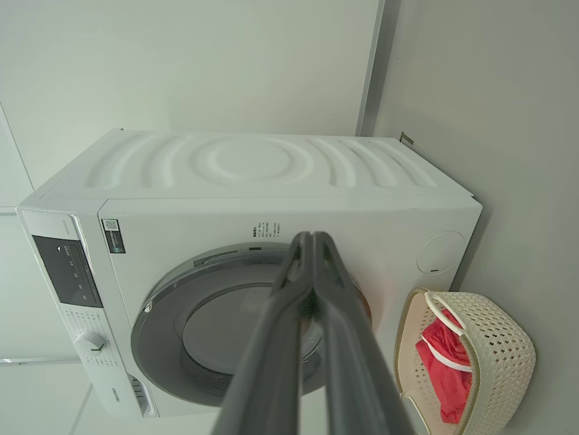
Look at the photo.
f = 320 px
**Give me the range from the camera to pixel (142, 204).**
0.511 metres

**i need the depth for pixel (48, 115)**
0.921 metres

**Please compute the straight-line distance between pixel (556, 52) and pixel (142, 204).**
0.626 metres

**Is pixel (556, 52) or pixel (61, 106) the nearer one?**
pixel (556, 52)

**What depth would a depth sensor at the camera report for pixel (325, 45)?**
0.898 metres

**What distance is pixel (169, 209) from the camera at?**
0.501 metres

**Any idea how far pixel (169, 209) is from pixel (61, 106)?**
0.683 metres

**Estimate how far pixel (48, 115) lies from pixel (134, 397) in the physical scene.**
0.803 metres

